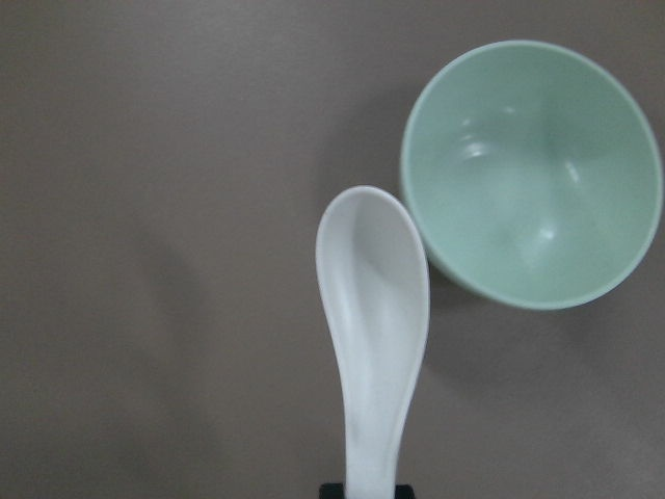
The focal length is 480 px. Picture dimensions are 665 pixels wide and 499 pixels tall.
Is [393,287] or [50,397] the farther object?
[50,397]

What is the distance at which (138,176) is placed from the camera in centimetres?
26.9

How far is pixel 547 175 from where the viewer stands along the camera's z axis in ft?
0.94

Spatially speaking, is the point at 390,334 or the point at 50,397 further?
the point at 50,397

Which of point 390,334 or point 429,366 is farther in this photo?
point 429,366

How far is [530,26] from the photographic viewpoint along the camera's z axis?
0.32m

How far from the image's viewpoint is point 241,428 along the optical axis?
0.829 feet

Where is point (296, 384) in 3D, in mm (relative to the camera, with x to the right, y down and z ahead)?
(-20, 71, 260)

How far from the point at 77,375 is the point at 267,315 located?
3.98 inches

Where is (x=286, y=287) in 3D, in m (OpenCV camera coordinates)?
(-0.026, 0.019, 0.268)

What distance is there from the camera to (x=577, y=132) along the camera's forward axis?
27.2 centimetres

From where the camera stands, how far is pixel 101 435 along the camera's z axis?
244mm

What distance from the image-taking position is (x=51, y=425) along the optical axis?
0.24m

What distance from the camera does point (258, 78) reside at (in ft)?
0.94

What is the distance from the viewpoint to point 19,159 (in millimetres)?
263

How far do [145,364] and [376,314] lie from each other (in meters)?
0.14

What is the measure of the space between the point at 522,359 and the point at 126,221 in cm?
23.5

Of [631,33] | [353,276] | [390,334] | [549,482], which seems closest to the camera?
[390,334]

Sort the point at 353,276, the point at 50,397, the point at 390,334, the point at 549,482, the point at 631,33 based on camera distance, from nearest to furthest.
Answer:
the point at 390,334 < the point at 353,276 < the point at 50,397 < the point at 549,482 < the point at 631,33

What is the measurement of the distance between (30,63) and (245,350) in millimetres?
203

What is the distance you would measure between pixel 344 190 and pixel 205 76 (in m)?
0.11

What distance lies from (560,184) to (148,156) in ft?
0.78

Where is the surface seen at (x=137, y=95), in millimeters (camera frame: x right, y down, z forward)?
(-112, -90, 277)
